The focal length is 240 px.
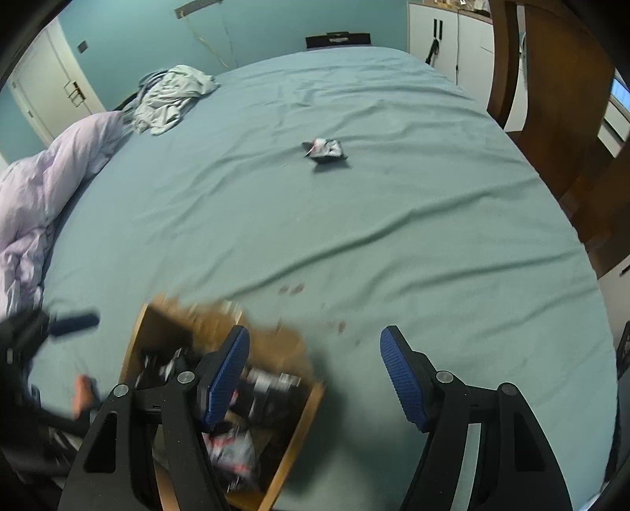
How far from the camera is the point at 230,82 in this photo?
57.9 cm

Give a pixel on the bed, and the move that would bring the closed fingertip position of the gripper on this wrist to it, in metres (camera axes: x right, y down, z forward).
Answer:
[394,244], offset (0.086, -0.061, 0.126)

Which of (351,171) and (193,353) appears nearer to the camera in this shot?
(193,353)

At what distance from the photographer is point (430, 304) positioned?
22.2 cm

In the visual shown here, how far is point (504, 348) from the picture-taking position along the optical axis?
184mm

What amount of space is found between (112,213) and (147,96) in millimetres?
522

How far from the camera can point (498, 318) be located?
0.653ft

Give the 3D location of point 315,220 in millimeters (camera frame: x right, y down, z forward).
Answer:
(1, -54, 284)

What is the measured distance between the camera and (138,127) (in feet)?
1.799

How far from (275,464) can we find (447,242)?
28.0 centimetres

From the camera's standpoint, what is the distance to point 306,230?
279 mm

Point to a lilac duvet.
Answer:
[36,204]

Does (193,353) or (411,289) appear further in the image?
(411,289)

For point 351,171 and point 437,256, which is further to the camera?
point 351,171

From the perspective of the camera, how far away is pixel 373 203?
283 mm

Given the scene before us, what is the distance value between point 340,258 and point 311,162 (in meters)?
0.163

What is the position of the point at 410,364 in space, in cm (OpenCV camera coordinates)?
(3.6, 3.7, 8.1)

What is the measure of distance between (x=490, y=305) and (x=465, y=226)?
0.100 m

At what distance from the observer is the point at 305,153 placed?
0.340 m
